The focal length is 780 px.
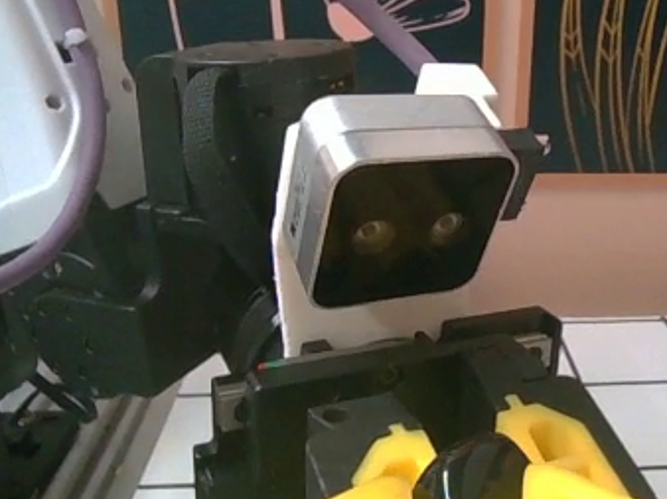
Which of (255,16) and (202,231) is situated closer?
(202,231)

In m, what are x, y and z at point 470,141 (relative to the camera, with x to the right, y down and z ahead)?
(0.028, -0.022, 0.155)

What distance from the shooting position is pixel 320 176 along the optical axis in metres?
0.148

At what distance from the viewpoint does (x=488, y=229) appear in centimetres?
16.8

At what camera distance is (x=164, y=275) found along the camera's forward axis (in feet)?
0.898

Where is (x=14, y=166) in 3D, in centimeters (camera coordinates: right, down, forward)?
(-11.1, -2.9, 29.2)

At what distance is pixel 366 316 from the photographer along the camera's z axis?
19.6 centimetres

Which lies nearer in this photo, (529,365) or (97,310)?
(529,365)

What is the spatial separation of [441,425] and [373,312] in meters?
0.034

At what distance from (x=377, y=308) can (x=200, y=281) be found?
3.98 inches

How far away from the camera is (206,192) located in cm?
23.6

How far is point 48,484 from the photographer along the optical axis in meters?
0.498

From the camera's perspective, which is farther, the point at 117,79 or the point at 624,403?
the point at 624,403

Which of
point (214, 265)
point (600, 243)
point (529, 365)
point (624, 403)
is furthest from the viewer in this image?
point (600, 243)

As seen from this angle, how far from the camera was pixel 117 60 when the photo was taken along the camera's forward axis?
0.308m

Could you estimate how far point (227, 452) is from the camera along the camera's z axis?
0.623ft

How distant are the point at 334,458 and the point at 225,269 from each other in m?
0.131

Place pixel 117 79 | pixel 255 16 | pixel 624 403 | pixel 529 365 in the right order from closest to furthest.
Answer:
pixel 529 365
pixel 117 79
pixel 624 403
pixel 255 16

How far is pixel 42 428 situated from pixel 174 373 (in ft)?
0.935

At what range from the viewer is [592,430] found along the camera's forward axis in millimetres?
172

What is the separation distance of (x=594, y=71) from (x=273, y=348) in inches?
20.96

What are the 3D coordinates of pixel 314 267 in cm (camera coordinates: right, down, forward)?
(-0.3, 0.4, 15.9)

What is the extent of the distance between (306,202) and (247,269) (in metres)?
0.092
